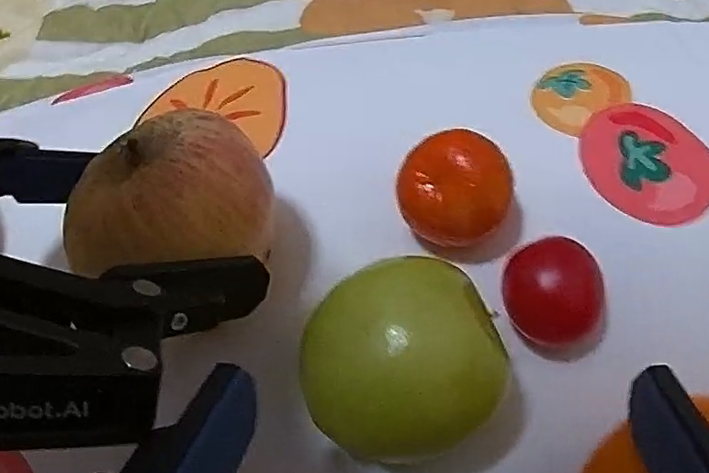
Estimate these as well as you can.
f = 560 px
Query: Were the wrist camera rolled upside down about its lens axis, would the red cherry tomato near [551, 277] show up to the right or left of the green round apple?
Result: Left.
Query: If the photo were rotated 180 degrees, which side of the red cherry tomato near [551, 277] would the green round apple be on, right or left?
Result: Right.
